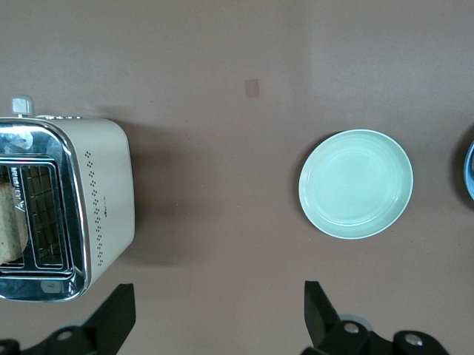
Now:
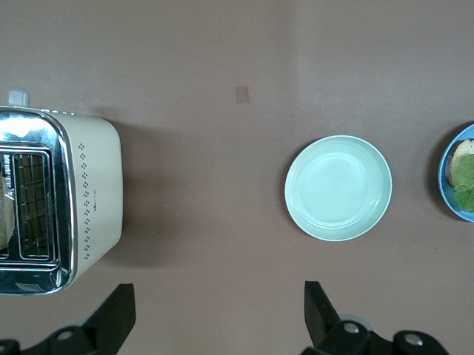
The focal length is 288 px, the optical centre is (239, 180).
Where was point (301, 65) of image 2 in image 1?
[315, 54]
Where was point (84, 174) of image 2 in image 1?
[92, 182]
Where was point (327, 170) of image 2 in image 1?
[343, 166]
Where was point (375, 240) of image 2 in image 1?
[394, 237]
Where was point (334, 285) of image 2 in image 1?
[350, 281]
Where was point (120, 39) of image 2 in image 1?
[122, 35]
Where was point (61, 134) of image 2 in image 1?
[65, 144]
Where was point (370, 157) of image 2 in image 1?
[390, 151]
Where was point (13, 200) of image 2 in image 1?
[24, 211]
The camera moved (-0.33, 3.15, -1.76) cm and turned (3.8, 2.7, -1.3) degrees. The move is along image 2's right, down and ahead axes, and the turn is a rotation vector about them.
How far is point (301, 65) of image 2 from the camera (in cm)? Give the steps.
Match in image 1: (315, 54)
Lens distortion: small
Without the rotation = (315, 54) rotated by (-3.8, -2.7, 1.3) degrees = (301, 79)
Parallax in y = 79 - 65 = 14 px
Pixels from centre = 79 - 180 = -101 px
Depth = (focal length × move down - pixels from centre × move ahead) / parallax = (288 × 3.15 - (-101) × (-1.76)) / 14 = (907.2 - 177.76) / 14 = 729.44 / 14 = 52.1 cm
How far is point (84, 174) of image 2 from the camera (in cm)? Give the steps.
Match in image 1: (92, 182)
Lens distortion: small
Without the rotation = (92, 182) rotated by (-3.8, -2.7, 1.3) degrees = (74, 198)
Parallax in y = 198 - 174 = 24 px
Pixels from centre = 198 - 180 = 18 px
Depth = (focal length × move down - pixels from centre × move ahead) / parallax = (288 × 3.15 - 18 × (-1.76)) / 24 = (907.2 - (-31.68)) / 24 = 938.88 / 24 = 39.1 cm
